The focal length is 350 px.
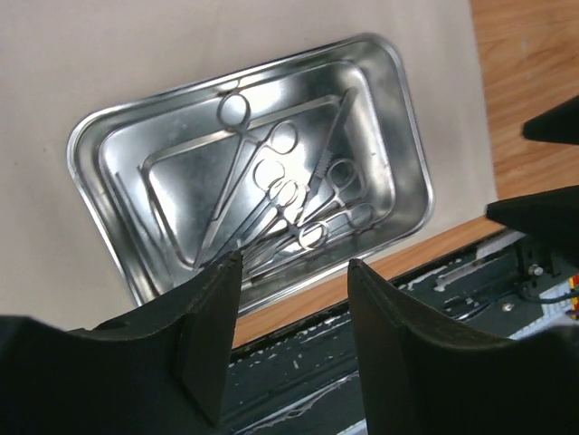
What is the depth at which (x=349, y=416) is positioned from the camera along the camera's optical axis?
34.6cm

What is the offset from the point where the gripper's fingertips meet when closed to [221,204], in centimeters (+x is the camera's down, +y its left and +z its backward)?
(-3.1, 5.7, -12.7)

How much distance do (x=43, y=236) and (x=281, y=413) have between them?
0.807 ft

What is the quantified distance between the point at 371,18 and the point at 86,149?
0.818 feet

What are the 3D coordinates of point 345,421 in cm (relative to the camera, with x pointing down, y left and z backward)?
(19.8, -4.9, -34.6)

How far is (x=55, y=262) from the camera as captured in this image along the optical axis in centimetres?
24.9

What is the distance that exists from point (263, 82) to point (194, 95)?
5.4 centimetres

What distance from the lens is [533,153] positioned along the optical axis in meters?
0.38

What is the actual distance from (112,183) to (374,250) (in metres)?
0.20

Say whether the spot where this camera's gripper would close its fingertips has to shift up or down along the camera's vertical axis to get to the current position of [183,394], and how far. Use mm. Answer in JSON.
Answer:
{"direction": "down", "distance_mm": 19}

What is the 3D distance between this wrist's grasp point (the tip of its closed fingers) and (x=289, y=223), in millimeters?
150

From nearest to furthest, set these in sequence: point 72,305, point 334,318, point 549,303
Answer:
1. point 72,305
2. point 334,318
3. point 549,303

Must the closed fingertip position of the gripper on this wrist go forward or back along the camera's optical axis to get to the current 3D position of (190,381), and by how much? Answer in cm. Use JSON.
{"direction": "back", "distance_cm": 6.9}

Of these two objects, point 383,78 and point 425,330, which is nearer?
point 425,330

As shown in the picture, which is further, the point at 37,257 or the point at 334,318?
the point at 334,318

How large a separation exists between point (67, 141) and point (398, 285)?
306mm

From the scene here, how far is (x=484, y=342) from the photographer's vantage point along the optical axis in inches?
2.58

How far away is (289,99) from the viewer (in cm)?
28.5

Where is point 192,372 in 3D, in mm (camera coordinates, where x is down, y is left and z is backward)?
(35, 24, -81)

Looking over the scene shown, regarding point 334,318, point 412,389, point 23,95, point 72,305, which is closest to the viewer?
point 412,389

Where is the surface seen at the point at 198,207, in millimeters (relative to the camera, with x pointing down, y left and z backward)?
(-11, 75, -274)

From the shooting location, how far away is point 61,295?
0.25 meters

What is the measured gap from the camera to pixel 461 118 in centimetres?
34.0

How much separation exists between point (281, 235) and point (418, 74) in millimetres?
191

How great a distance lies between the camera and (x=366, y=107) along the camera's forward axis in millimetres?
307

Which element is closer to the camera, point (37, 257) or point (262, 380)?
point (37, 257)

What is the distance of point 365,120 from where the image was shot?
0.31 metres
